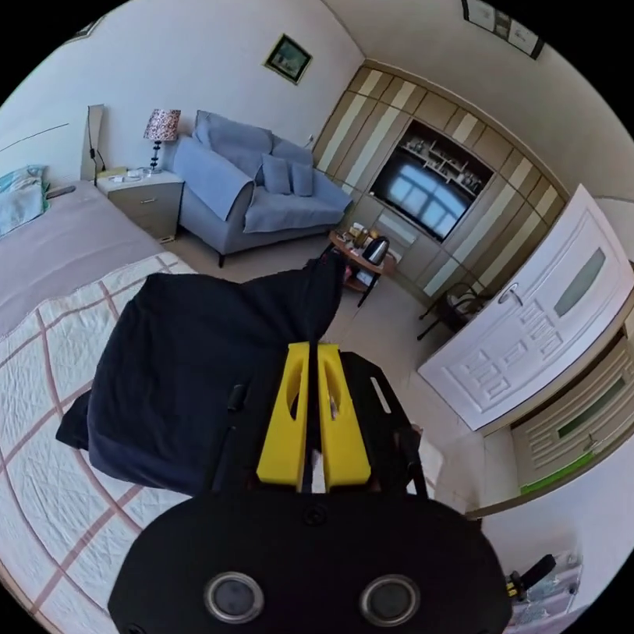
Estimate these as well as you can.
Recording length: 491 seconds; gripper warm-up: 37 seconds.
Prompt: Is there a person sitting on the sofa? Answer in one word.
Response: No

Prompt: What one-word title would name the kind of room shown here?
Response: Bedroom

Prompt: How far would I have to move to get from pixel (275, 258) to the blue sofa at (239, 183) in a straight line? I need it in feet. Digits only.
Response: 2.7

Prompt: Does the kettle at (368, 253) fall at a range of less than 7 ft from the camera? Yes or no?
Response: yes

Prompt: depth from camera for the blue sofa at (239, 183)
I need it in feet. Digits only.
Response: 3.5

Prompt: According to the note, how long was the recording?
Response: 491 seconds

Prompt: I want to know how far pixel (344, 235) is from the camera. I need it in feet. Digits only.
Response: 6.3

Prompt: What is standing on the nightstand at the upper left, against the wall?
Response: It is a table lamp with a patterned shade.

